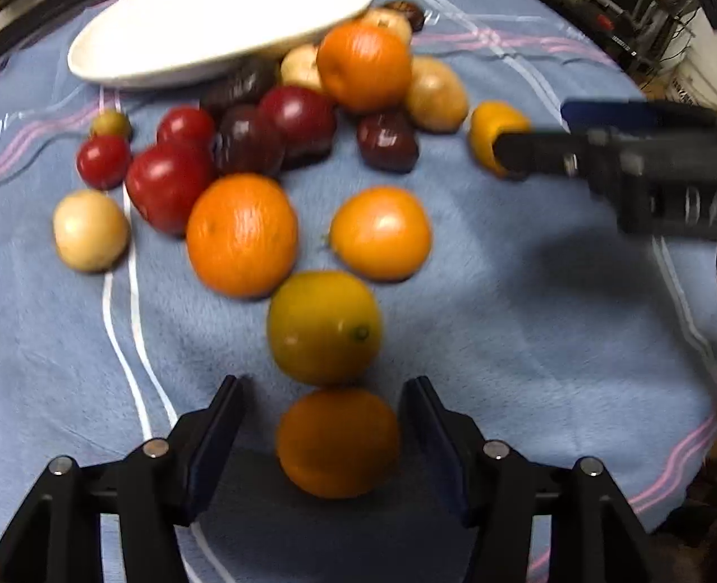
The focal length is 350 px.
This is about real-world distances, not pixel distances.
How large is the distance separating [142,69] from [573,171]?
0.211 metres

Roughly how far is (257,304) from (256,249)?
30 millimetres

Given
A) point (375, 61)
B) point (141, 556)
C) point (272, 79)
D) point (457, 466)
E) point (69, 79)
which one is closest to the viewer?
point (141, 556)

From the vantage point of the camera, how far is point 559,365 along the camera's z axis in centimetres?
13.3

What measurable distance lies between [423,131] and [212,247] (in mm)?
132

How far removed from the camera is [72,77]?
0.585ft

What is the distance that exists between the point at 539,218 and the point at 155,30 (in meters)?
0.331

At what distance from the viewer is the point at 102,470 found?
6.0cm

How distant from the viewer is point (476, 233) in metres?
0.152

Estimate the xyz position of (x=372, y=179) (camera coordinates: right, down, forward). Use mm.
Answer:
(7, -53, 160)

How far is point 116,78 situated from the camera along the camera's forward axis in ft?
0.445

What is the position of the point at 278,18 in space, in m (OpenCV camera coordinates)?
(-0.057, -0.218, 0.206)

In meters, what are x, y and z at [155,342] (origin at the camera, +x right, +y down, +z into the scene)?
(-0.081, 0.021, 0.120)

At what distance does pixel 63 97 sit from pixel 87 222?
196mm

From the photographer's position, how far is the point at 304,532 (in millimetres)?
100

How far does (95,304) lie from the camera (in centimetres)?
12.1

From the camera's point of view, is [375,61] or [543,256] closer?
[375,61]

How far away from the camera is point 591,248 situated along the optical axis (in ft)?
0.524

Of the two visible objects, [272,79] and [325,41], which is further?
[272,79]

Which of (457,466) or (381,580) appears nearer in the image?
(457,466)

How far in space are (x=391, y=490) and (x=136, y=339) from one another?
0.383ft

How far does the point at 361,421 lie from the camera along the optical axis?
0.096 meters

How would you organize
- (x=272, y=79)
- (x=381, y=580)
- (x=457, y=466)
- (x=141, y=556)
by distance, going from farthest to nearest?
(x=272, y=79) → (x=381, y=580) → (x=457, y=466) → (x=141, y=556)
